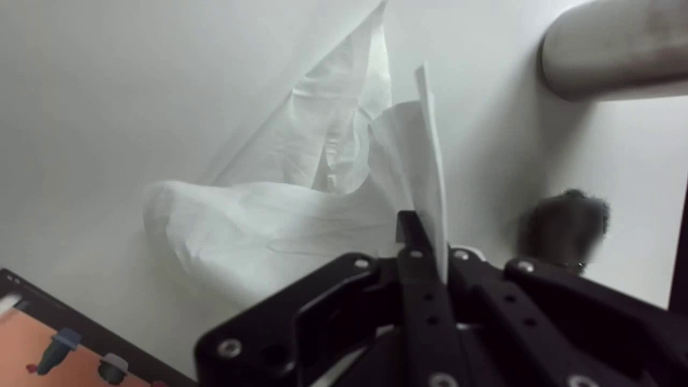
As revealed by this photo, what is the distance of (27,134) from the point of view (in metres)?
0.314

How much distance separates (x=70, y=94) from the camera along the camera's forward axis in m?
0.315

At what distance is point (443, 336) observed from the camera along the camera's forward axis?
83 mm

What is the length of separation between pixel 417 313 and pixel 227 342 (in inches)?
1.71

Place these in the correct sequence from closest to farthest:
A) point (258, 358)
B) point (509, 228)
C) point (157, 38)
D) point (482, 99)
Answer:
1. point (258, 358)
2. point (157, 38)
3. point (482, 99)
4. point (509, 228)

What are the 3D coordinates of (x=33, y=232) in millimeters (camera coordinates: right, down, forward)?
(-260, 31, 328)

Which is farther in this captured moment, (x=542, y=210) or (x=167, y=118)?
(x=542, y=210)

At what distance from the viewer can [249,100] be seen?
347mm

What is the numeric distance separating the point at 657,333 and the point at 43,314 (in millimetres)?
393

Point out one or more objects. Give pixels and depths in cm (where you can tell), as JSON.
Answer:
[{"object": "pale rounded cylinder", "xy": [618, 54], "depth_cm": 32.1}, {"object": "white tissue", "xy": [258, 226]}]

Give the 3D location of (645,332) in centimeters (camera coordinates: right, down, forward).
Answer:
(7.2, 3.3, 9.4)

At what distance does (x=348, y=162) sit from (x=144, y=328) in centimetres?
24.5

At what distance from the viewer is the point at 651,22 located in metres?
0.294

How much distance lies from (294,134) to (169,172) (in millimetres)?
114

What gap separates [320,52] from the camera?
1.159ft

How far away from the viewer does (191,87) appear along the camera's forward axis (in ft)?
1.097

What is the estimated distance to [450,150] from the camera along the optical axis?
403mm
